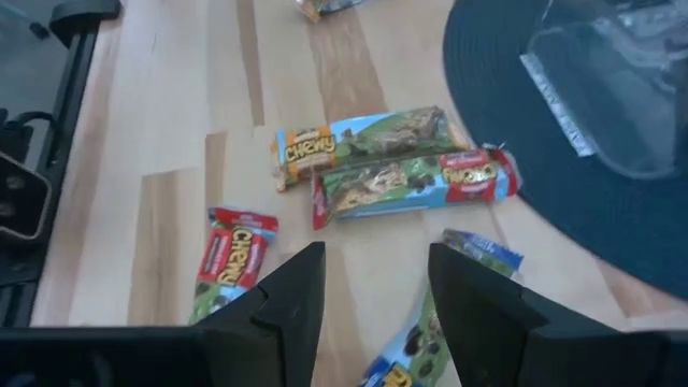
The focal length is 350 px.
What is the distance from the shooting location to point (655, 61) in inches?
10.45

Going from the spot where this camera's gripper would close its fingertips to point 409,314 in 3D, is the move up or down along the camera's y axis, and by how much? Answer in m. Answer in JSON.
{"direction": "down", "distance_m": 0.045}

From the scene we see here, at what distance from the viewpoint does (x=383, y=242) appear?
209 mm

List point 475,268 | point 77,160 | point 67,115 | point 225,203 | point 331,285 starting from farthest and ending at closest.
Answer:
point 67,115 → point 77,160 → point 225,203 → point 331,285 → point 475,268

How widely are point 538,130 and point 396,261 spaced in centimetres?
14.0

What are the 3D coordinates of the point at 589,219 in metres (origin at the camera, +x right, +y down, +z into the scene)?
(0.147, 0.014, 0.208)

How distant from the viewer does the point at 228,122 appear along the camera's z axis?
10.20 inches

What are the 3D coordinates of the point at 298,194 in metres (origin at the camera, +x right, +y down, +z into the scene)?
(-0.030, -0.001, 0.227)

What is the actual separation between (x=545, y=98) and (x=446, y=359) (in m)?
0.201

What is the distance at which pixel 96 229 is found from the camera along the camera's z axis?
0.724ft

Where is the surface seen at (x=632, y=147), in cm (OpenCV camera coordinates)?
(19.2, -3.2, 23.0)

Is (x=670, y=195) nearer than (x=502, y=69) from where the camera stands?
Yes

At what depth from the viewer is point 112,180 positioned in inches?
9.40

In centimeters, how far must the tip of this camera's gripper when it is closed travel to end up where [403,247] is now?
10.1

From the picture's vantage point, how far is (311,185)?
229 mm

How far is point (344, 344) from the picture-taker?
18.3cm

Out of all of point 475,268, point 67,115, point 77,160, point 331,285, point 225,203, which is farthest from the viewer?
point 67,115

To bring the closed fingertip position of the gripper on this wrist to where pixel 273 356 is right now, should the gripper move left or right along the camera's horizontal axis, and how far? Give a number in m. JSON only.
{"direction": "left", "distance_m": 0.022}

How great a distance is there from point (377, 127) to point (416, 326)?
0.405ft

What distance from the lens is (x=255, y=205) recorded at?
0.224 m

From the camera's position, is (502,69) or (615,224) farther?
(502,69)

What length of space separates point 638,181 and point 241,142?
263 mm

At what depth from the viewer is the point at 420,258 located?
0.203 m

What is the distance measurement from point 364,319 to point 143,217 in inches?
6.07

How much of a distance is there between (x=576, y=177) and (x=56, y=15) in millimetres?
455

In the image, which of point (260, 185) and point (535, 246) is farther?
point (260, 185)

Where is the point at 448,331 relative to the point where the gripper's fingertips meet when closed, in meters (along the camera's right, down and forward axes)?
(0.016, 0.016, -0.020)
